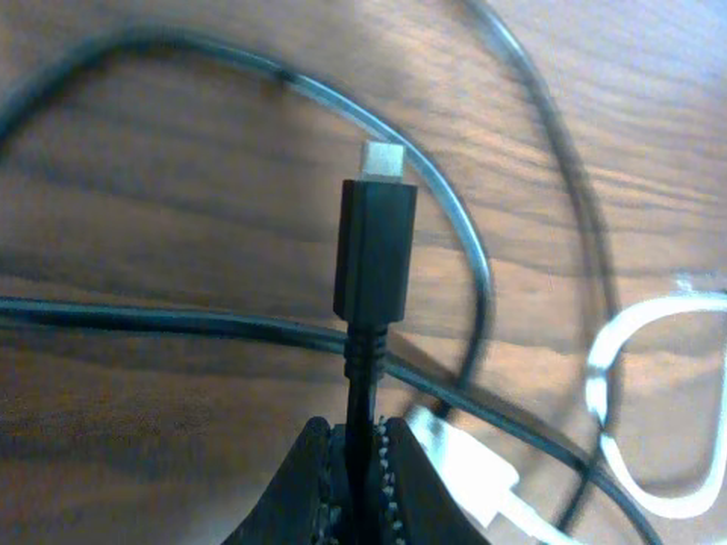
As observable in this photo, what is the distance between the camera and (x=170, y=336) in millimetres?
97

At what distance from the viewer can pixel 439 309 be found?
137mm

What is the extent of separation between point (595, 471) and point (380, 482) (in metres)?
0.12

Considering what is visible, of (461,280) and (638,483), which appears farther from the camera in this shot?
(638,483)

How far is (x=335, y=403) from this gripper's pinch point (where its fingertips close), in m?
0.02

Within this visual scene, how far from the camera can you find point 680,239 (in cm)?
21.9

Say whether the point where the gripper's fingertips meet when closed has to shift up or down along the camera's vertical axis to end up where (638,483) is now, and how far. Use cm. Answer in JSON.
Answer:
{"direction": "down", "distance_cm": 4.6}

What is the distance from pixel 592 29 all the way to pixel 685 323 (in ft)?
0.43

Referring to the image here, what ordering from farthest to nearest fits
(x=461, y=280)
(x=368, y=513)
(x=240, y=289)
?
1. (x=461, y=280)
2. (x=240, y=289)
3. (x=368, y=513)

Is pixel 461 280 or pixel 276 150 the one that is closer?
pixel 276 150

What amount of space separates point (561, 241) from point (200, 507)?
137 mm

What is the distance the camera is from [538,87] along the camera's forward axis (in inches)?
6.74

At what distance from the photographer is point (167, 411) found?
0.10 m

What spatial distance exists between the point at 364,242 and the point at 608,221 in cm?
14.1

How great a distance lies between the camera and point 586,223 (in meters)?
0.18

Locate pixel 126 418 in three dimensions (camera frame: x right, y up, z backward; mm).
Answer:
(-45, -28, -92)

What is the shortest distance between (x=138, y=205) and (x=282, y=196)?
0.103ft

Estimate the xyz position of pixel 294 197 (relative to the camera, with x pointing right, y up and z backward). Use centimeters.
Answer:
(-1.6, 1.8, -11.6)

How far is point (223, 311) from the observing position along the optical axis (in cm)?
10.4

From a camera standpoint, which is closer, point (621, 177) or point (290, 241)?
point (290, 241)

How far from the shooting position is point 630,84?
0.21m

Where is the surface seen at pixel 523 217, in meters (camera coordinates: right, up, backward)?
(0.052, 0.018, -0.161)

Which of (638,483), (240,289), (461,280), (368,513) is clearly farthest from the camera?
(638,483)

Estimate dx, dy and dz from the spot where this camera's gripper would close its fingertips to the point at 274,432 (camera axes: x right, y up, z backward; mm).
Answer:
(-18, -1, -13)

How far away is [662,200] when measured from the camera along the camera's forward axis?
0.21m

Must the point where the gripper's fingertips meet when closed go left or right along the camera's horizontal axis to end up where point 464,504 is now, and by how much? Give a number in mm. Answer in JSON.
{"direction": "right", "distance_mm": 30}

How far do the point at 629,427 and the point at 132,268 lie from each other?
180mm
